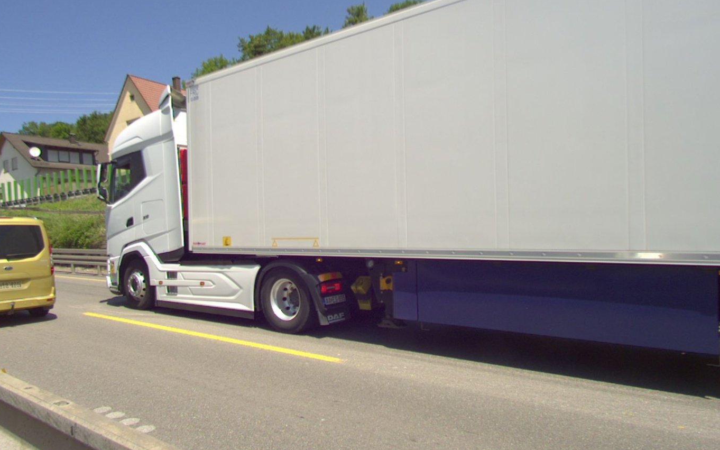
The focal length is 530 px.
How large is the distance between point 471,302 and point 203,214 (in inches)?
174

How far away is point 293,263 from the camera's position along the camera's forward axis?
9322mm

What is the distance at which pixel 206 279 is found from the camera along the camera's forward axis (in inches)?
333

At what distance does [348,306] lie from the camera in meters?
7.06

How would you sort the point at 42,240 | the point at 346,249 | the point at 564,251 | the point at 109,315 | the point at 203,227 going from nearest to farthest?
the point at 564,251 < the point at 346,249 < the point at 42,240 < the point at 203,227 < the point at 109,315

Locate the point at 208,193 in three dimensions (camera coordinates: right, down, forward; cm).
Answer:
(-248, -51, 844)

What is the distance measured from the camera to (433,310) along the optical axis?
21.8 feet

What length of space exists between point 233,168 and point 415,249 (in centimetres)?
381

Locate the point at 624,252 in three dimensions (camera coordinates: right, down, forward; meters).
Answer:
(2.34, 0.24, 4.98)

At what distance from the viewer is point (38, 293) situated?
22.5 ft

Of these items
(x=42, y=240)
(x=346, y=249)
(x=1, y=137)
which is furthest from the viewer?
(x=1, y=137)

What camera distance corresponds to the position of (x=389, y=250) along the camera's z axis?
21.0 ft

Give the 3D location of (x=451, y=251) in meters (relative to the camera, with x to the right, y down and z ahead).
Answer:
(0.99, 0.29, 5.93)

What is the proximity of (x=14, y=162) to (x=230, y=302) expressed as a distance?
193 ft

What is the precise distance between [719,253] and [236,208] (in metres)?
6.35

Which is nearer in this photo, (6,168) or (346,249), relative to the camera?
(346,249)

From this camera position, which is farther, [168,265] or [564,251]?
[168,265]

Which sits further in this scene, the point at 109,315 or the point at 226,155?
the point at 109,315

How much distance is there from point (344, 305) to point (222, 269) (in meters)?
2.36

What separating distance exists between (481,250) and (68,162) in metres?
59.8

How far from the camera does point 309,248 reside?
7.20 metres

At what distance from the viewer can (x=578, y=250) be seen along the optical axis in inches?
208

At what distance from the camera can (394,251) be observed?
6374 mm
